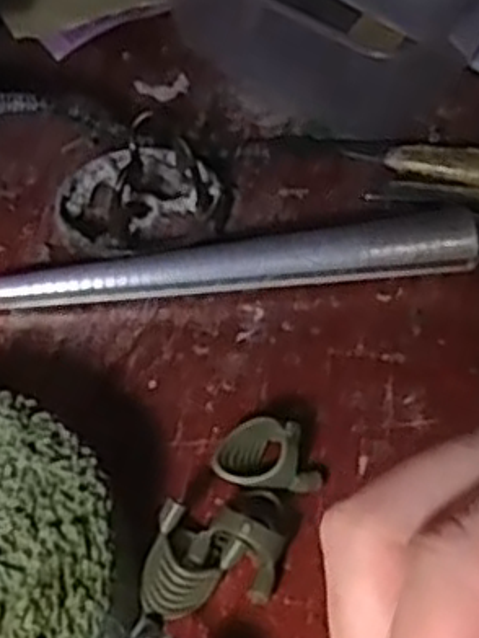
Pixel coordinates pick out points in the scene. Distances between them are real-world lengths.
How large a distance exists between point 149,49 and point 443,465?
1.195 feet

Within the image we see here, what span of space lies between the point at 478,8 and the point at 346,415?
0.872 feet

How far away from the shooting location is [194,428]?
0.349 metres

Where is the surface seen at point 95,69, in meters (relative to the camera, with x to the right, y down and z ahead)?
(-0.070, -0.121, 0.484)

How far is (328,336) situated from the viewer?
1.246ft

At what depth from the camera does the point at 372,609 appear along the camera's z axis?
0.575ft

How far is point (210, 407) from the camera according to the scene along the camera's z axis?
0.356 meters

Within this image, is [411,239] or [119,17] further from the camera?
[119,17]

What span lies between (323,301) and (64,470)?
0.140 metres

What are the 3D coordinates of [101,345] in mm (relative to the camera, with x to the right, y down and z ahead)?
(-51, 10, 374)

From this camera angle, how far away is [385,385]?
36.1cm

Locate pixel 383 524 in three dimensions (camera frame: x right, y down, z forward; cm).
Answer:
(2.5, 3.6, 17.8)

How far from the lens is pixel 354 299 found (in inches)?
15.34

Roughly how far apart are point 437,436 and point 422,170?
0.133 meters

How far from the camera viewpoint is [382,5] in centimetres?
51.2

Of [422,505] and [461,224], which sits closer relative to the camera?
[422,505]

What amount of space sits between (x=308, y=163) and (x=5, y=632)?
251 mm

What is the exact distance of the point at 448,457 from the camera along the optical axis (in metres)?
0.184

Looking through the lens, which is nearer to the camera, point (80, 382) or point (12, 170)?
point (80, 382)

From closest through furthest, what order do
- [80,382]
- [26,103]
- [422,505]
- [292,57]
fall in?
[422,505]
[80,382]
[26,103]
[292,57]

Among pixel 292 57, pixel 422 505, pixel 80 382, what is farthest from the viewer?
pixel 292 57

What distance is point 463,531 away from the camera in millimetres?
162

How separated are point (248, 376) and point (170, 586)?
0.299 feet
